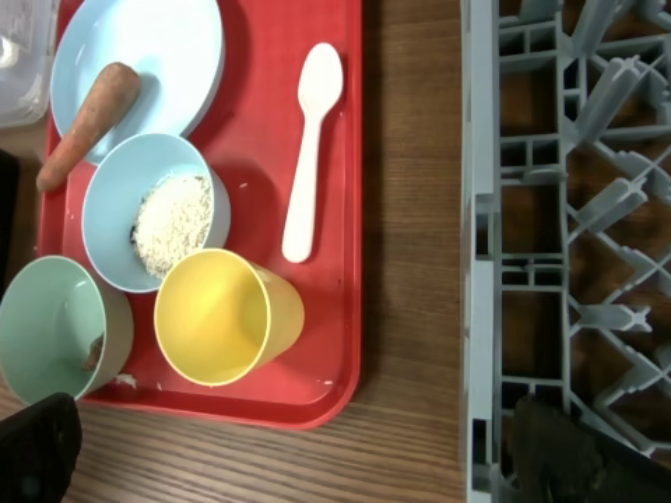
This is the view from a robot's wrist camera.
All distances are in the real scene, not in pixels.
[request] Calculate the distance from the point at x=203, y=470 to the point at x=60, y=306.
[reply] Roughly 190 millimeters
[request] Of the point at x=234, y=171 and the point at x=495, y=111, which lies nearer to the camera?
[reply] The point at x=495, y=111
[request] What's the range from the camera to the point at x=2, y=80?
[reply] Roughly 389 millimeters
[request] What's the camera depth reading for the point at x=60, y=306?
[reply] Roughly 380 millimeters
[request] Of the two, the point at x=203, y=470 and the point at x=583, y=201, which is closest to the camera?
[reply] The point at x=583, y=201
